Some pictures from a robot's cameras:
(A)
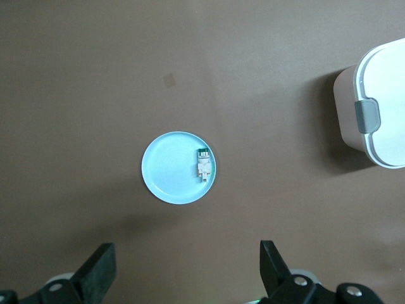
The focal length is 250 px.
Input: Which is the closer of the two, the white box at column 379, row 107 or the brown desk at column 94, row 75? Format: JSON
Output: {"answer": "white box"}
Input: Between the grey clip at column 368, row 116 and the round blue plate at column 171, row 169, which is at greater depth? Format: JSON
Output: {"answer": "round blue plate"}
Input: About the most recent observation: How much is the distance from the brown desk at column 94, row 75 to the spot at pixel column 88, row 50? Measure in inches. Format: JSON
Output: {"answer_in": 2.3}
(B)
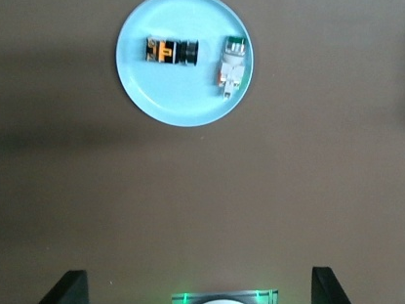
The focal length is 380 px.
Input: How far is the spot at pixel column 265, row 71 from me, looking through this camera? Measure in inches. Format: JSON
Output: {"answer_in": 20.8}
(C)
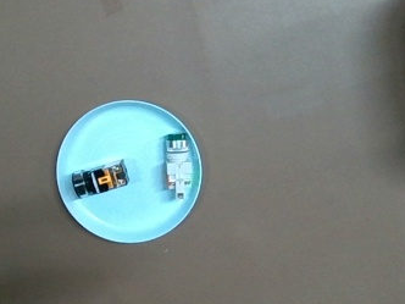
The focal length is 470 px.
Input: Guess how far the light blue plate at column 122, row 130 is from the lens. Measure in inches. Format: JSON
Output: {"answer_in": 23.7}
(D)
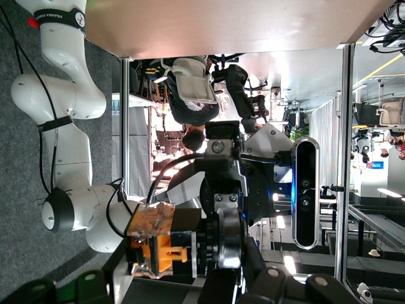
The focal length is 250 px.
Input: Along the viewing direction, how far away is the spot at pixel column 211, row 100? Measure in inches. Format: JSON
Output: {"answer_in": 88.7}
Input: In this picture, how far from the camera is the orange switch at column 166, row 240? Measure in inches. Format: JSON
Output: {"answer_in": 5.4}
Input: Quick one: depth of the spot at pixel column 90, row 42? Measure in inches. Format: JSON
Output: {"answer_in": 45.3}
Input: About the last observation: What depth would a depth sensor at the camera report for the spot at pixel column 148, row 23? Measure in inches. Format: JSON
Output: {"answer_in": 38.0}
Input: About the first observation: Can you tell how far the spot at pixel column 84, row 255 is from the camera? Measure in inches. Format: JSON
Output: {"answer_in": 25.9}
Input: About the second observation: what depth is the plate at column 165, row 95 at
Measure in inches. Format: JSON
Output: {"answer_in": 21.5}
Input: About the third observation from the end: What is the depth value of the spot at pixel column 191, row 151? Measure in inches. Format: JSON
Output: {"answer_in": 22.9}
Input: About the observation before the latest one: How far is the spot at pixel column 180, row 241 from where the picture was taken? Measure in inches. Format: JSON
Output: {"answer_in": 24.9}
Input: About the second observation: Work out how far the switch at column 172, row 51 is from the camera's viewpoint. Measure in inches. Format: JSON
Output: {"answer_in": 19.2}
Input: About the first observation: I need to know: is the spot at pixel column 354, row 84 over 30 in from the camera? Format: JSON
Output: {"answer": false}
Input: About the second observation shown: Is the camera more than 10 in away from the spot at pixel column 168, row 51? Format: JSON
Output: {"answer": true}
